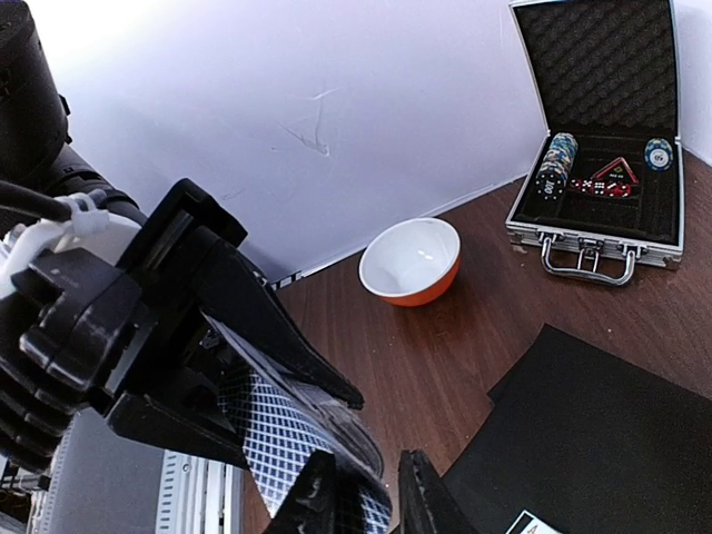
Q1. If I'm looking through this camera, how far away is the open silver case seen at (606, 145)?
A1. 42.6 centimetres

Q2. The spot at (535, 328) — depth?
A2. 34.1 centimetres

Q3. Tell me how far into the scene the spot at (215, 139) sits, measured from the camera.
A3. 48.7 centimetres

